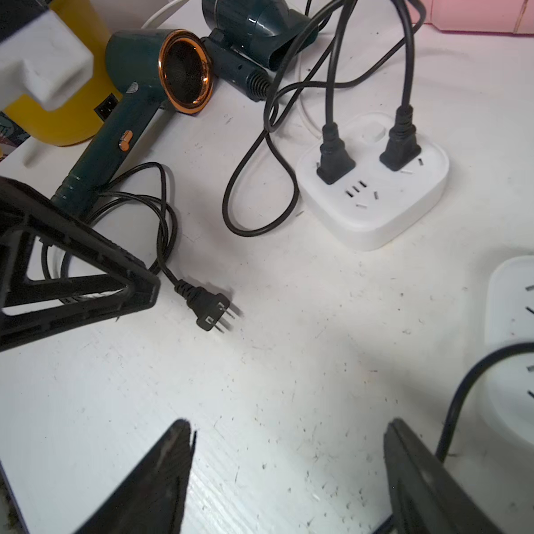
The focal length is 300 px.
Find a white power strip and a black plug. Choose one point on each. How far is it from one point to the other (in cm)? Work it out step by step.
White power strip: pixel (375, 202), depth ≈ 21.6 cm
Black plug: pixel (401, 150), depth ≈ 21.4 cm
Offset across the image ≈ 3.9 cm
Depth offset = 21.6 - 21.4 = 0.2 cm
Straight-line distance = √(offset across the image² + depth offset²) = √(3.9² + 0.2²) = 3.9 cm
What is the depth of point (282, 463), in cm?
18.5
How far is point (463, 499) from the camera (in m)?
0.064
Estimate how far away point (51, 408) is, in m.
0.238
